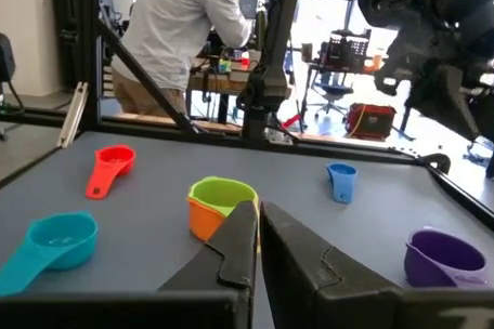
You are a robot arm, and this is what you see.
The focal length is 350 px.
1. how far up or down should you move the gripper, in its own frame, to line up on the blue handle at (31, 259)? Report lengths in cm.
down by 14.3
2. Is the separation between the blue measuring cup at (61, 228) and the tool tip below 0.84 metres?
yep
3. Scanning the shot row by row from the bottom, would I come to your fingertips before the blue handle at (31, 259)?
nope
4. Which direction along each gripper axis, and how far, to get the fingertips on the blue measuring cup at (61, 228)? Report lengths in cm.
left by 20.3 / down by 14.9 / forward by 24.1
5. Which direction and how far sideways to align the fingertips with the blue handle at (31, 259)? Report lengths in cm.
left by 20.0
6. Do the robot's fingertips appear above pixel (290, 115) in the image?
nope
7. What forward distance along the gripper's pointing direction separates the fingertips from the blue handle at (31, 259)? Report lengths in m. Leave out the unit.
0.177
